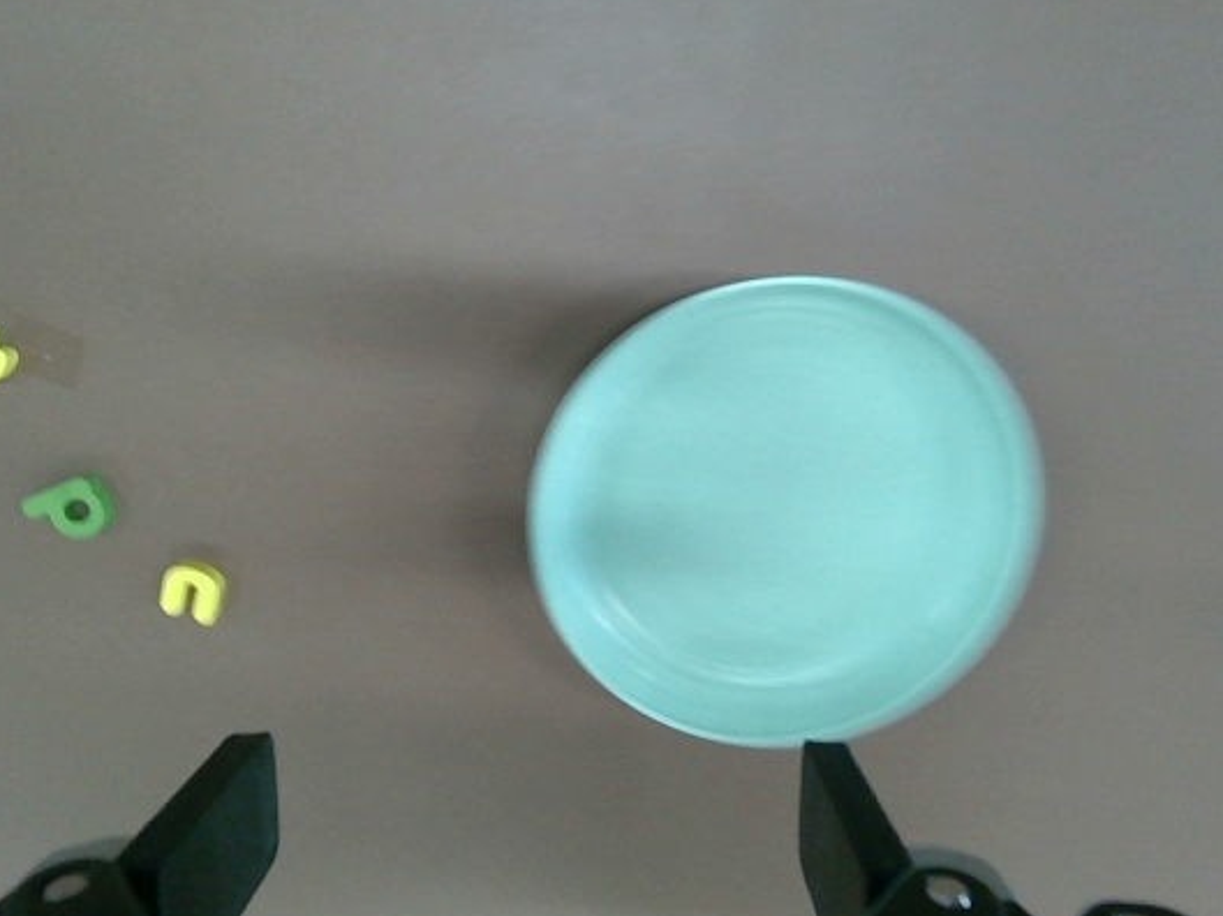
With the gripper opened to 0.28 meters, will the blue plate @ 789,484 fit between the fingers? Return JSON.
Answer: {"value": true}
